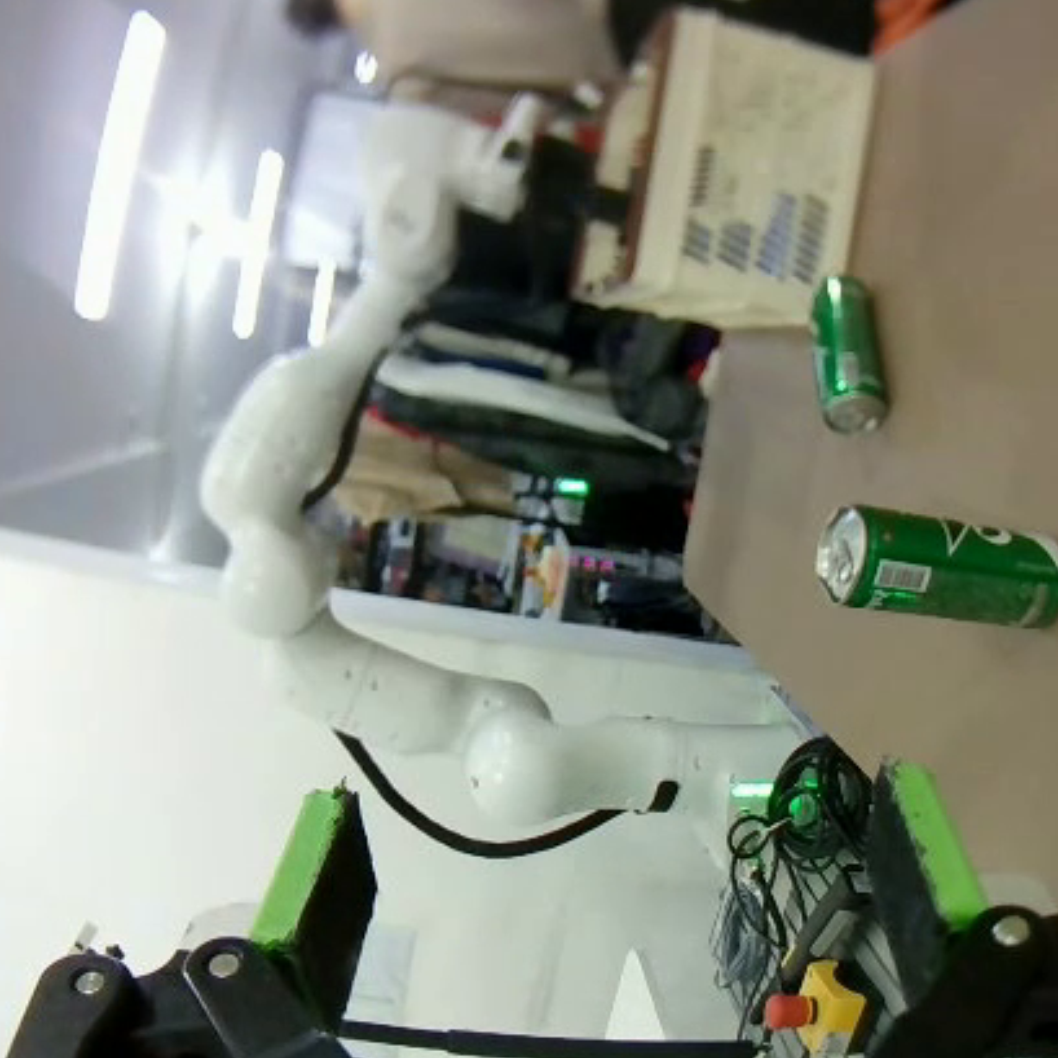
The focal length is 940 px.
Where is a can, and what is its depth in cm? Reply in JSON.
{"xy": [880, 560], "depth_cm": 43.0}
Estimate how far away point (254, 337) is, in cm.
424.4
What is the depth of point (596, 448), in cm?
200.2
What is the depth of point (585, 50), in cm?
234.2
